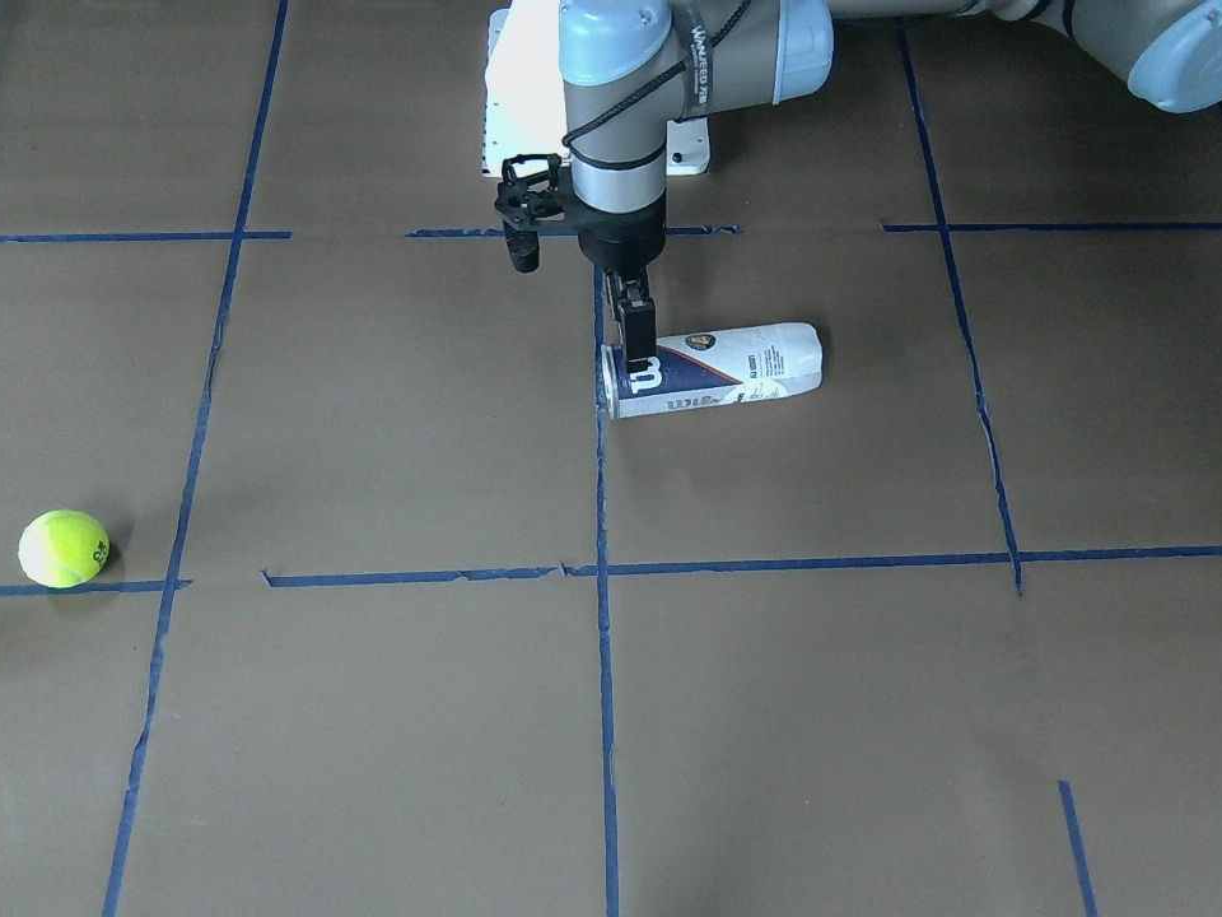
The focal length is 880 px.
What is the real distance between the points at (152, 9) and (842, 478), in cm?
103.0
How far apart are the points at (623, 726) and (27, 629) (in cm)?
53.9
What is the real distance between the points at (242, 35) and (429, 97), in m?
0.25
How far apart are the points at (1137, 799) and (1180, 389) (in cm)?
44.0
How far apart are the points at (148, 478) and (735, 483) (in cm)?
57.0
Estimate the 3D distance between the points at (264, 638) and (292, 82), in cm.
68.3
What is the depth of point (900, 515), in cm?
87.0
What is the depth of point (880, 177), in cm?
105.1
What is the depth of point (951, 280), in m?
0.99
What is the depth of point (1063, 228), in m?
1.03
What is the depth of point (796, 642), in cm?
81.2
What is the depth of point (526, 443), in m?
0.88
